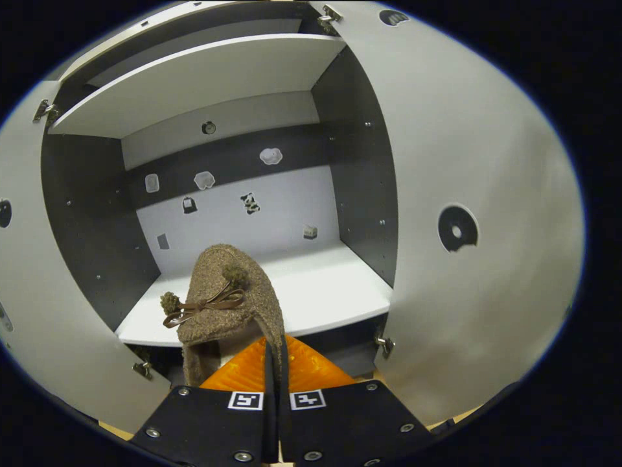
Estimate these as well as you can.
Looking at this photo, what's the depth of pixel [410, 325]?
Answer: 23.4 cm
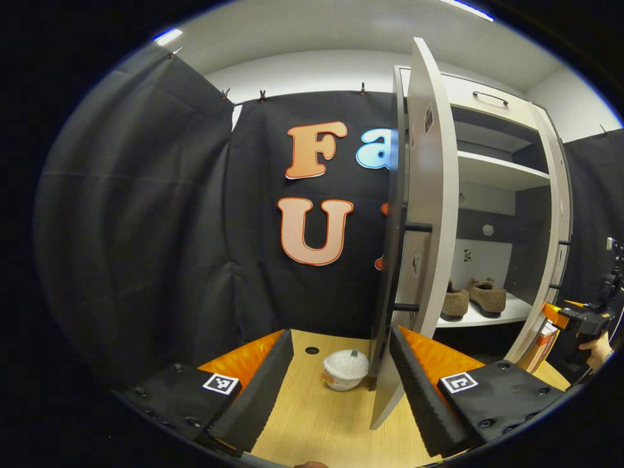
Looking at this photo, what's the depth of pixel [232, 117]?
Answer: 100.0 cm
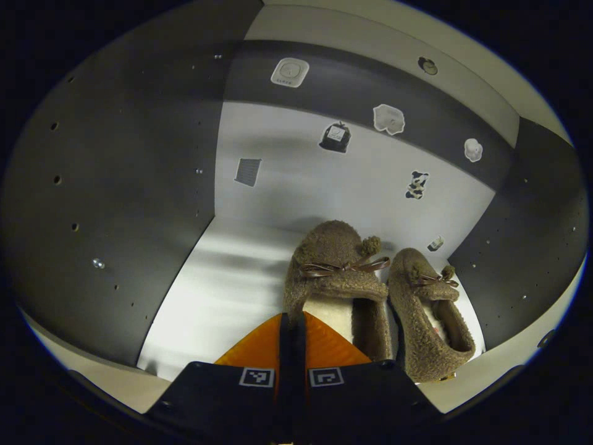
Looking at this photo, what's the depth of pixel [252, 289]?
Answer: 23.2 cm
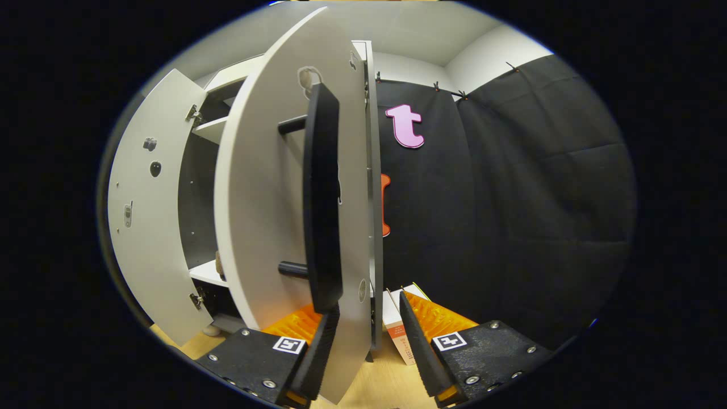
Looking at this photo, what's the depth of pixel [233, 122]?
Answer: 7.1 cm
